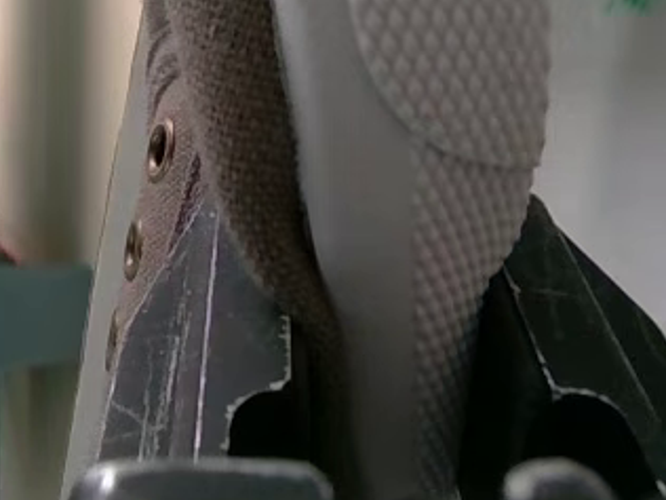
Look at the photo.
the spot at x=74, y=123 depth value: 36.9 cm
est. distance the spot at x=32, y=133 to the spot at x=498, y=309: 36.4 cm
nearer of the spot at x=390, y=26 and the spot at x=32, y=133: The spot at x=390, y=26
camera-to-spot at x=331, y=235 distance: 6.4 cm
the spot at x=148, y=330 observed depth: 6.5 cm
